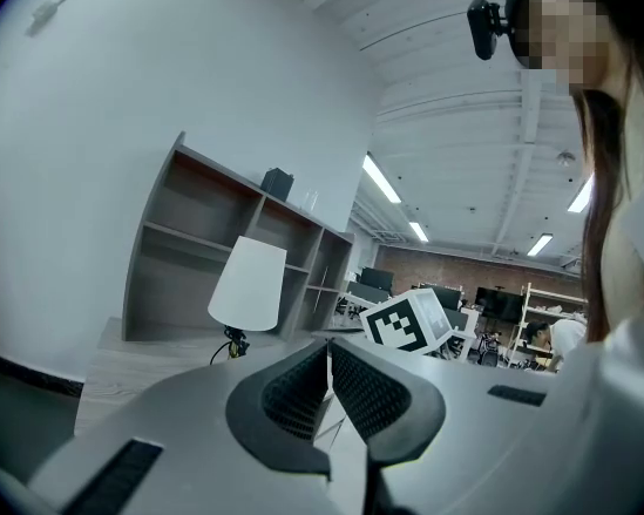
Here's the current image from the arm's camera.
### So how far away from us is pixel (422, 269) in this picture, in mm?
4912

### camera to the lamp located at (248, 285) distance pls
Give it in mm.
328

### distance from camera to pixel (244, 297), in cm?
32.3

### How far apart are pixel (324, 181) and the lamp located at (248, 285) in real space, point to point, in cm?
78.3

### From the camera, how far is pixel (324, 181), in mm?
930

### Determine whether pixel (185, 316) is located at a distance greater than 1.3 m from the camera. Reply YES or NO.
NO

